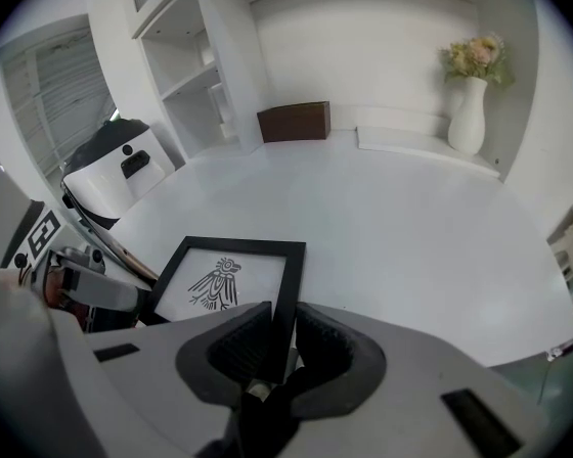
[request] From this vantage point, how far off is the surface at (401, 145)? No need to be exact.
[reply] Roughly 28 cm.
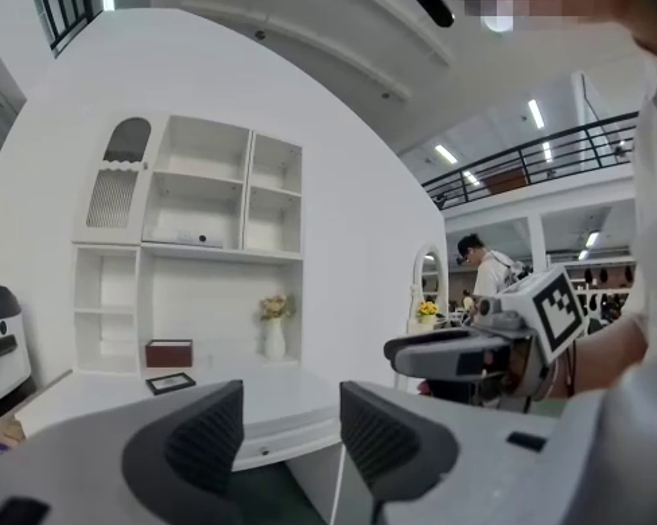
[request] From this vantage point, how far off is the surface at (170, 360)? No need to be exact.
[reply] Roughly 64 cm.
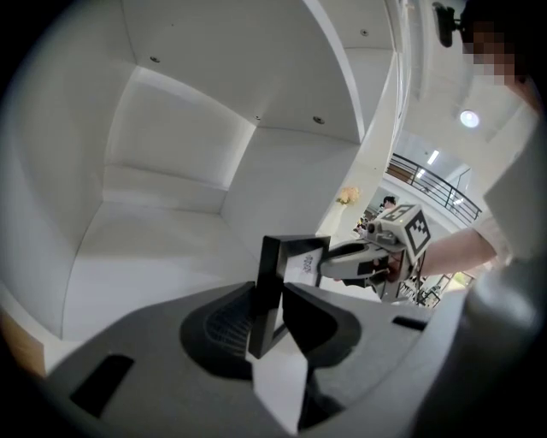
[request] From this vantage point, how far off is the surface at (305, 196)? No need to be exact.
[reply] Roughly 18 cm.
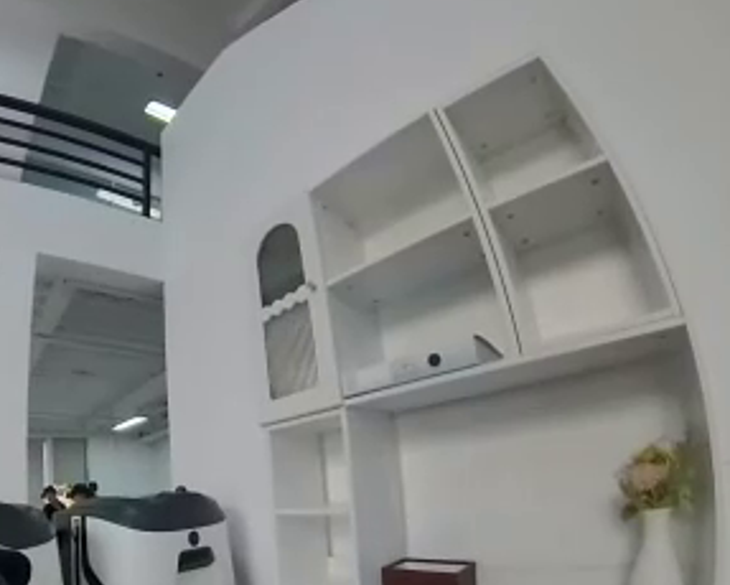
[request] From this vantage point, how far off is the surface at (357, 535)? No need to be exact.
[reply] Roughly 78 cm.
